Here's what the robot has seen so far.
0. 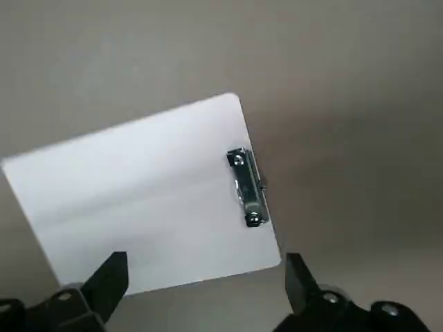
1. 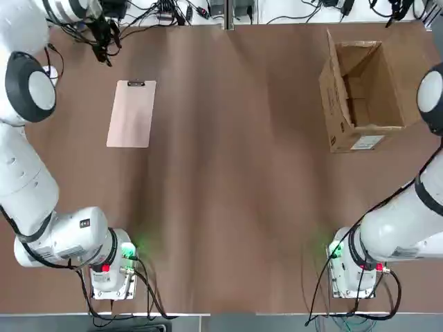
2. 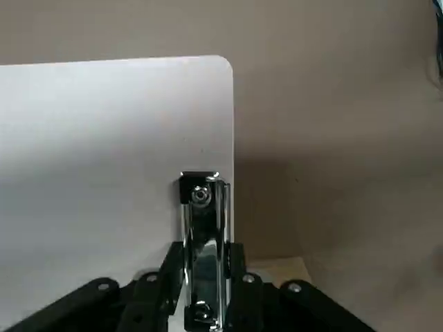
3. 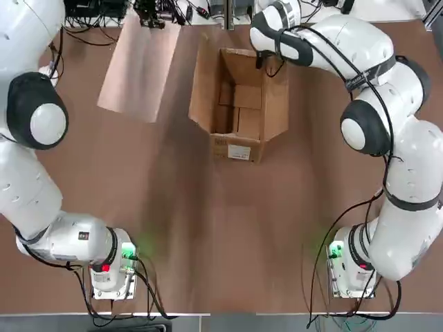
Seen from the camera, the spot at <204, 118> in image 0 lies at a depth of 30.1 cm.
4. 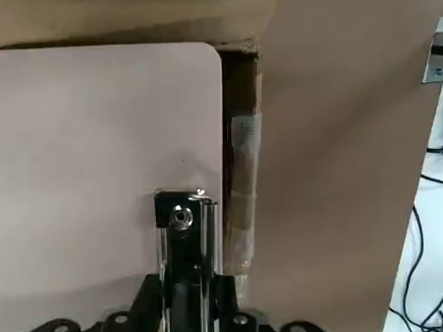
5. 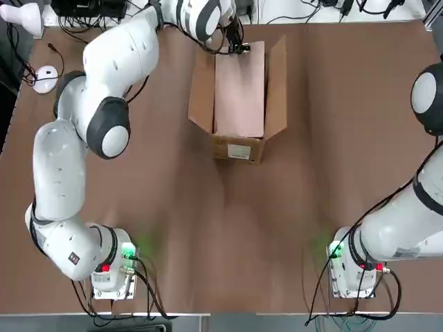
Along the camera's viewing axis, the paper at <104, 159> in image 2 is 16.4 cm out.
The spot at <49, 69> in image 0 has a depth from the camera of 29.6 cm.
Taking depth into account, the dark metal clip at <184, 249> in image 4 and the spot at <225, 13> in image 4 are 10.0 cm apart.
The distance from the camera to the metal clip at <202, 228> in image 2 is 14.3 cm.
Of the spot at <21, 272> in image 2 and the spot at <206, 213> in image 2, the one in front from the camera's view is the spot at <206, 213> in image 2.
